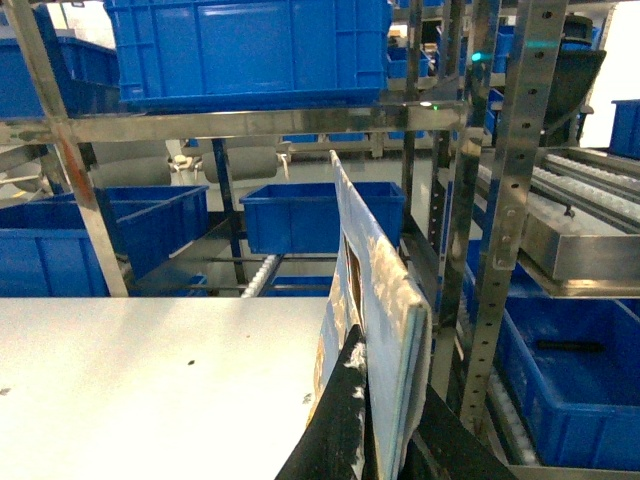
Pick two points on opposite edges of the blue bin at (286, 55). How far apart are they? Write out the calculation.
True span ≈ 39.9 cm
Edge pixels: (118, 55), (385, 55)
Span in pixels = 385 - 118 = 267 px
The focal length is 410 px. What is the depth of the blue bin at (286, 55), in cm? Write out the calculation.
Depth = focal length * true span / span in pixels = 410 * 39.9 / 267 = 61.3 cm
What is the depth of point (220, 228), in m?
1.380
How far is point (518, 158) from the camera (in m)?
0.646
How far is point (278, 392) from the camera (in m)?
0.568
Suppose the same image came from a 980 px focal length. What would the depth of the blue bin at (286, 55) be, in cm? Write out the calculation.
Depth = focal length * true span / span in pixels = 980 * 39.9 / 267 = 146.4 cm
